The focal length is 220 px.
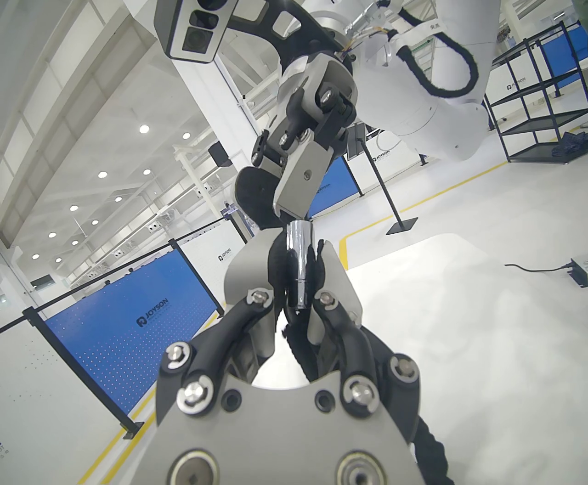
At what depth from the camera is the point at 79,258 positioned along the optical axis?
5830 millimetres

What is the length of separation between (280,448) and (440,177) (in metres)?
4.058

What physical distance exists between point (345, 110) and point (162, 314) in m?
2.597

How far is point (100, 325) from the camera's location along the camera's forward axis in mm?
1743

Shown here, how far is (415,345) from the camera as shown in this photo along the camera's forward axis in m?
0.357

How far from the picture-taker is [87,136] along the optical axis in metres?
4.420

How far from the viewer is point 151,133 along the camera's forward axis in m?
4.934

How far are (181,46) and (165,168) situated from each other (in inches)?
264.67

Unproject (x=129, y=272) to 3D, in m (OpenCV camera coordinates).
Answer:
(-1.517, 0.256, 2.154)

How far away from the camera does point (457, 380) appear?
274 millimetres

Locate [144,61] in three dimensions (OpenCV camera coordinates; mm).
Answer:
(-2575, -3488, 3880)

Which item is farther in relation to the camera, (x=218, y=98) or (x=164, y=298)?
(x=218, y=98)

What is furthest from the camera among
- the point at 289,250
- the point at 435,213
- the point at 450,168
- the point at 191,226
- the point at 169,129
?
the point at 191,226

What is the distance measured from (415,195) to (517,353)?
3370 mm

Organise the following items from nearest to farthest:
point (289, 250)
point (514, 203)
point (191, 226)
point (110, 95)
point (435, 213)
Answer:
1. point (289, 250)
2. point (514, 203)
3. point (435, 213)
4. point (110, 95)
5. point (191, 226)

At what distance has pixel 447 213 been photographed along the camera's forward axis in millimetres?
2130

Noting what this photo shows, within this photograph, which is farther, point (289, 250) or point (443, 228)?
point (443, 228)

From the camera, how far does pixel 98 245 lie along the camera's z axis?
5901 millimetres

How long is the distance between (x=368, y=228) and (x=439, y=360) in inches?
112.38

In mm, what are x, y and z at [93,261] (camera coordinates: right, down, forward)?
(-5048, 391, 5689)

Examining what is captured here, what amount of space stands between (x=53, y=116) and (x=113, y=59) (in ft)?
5.157

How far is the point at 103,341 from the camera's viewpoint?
1.715m

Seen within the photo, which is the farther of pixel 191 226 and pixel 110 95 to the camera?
pixel 191 226
